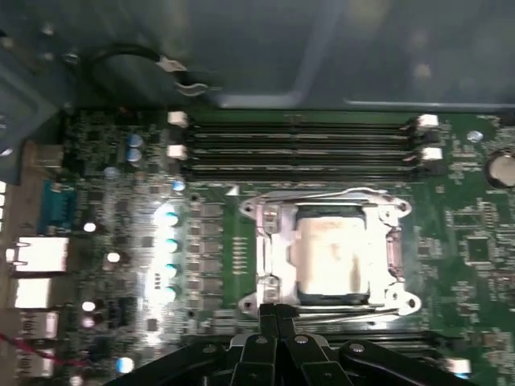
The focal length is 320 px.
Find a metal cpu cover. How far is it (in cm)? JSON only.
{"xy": [327, 247], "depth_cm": 18.0}
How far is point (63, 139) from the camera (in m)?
0.191
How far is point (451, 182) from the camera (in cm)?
19.8
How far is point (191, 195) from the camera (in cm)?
19.1
